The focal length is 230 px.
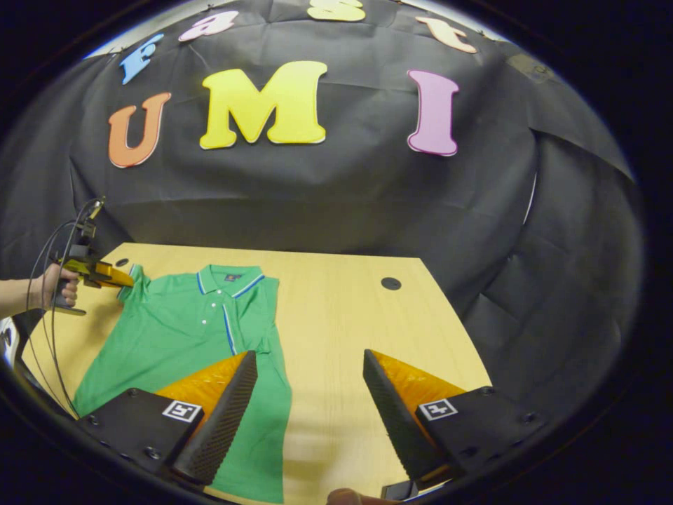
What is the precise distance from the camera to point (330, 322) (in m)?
0.428

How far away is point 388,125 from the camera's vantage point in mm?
487

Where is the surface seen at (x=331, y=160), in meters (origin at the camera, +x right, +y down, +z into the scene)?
(-0.006, -0.269, 0.537)

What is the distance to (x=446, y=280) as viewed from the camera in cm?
74.9

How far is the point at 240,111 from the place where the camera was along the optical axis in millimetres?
448

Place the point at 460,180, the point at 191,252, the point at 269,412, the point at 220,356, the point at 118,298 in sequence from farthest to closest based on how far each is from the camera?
1. the point at 191,252
2. the point at 460,180
3. the point at 118,298
4. the point at 220,356
5. the point at 269,412

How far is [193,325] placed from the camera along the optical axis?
36.2 cm

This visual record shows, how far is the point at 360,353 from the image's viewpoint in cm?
36.1

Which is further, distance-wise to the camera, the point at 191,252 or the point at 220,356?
the point at 191,252

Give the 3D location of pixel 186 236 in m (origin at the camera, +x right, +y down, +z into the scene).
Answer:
(-0.488, -0.066, 0.622)

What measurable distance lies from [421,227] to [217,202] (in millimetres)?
610

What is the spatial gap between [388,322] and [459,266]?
0.446 meters

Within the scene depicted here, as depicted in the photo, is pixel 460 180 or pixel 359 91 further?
pixel 460 180

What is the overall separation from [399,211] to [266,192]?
37.6cm

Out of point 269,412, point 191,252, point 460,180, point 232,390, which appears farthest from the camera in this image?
point 191,252

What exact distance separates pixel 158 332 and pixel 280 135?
0.597 metres

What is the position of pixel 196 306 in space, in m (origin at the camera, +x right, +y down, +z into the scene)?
(-0.303, 0.134, 0.411)

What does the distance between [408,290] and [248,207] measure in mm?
502

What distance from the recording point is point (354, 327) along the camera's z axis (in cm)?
41.9

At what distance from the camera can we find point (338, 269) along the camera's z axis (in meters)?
0.613

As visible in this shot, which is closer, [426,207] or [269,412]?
[269,412]

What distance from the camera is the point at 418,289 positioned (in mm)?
553

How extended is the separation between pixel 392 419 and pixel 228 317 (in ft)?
1.335
